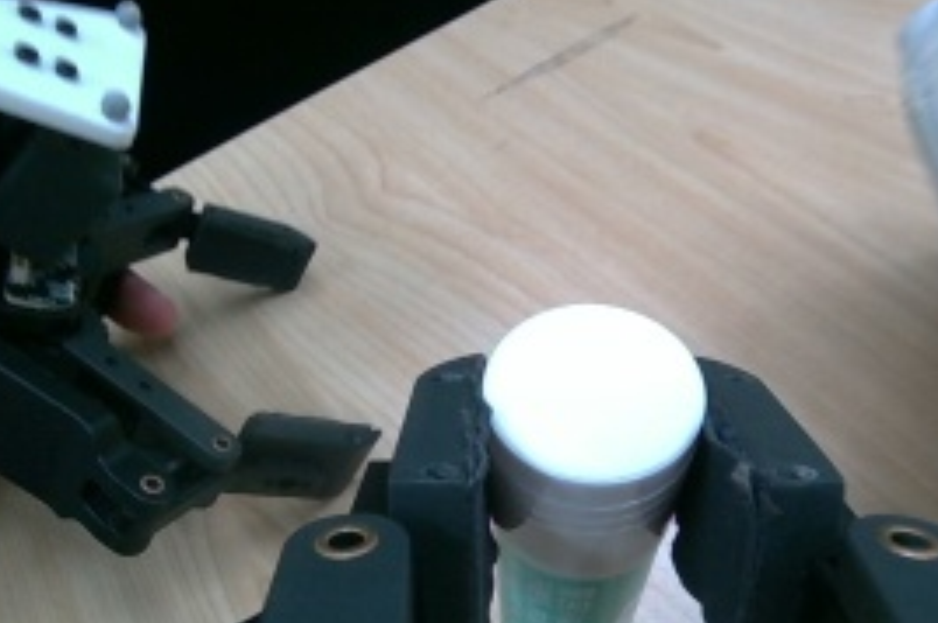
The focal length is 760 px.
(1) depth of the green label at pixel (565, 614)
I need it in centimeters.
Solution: The camera is 11.4 cm from the green label at pixel (565, 614).
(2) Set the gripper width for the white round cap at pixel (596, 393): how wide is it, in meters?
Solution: Something like 0.026 m.
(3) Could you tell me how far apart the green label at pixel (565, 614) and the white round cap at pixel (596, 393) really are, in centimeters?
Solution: I get 4.1 cm.
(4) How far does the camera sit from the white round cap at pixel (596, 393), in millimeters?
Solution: Roughly 91 mm from the viewpoint.
